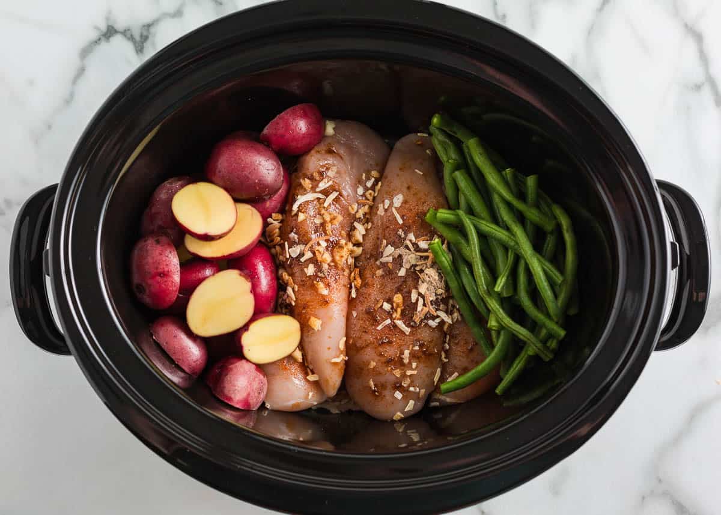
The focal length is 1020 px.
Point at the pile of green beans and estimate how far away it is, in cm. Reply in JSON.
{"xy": [501, 258], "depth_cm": 59.3}
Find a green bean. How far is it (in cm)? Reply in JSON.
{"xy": [566, 263], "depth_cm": 58.4}
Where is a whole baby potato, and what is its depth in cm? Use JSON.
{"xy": [244, 168], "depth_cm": 60.2}
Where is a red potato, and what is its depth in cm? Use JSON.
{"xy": [232, 238], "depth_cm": 60.1}
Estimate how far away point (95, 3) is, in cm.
67.9
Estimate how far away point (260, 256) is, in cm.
61.1
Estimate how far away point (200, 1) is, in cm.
67.9
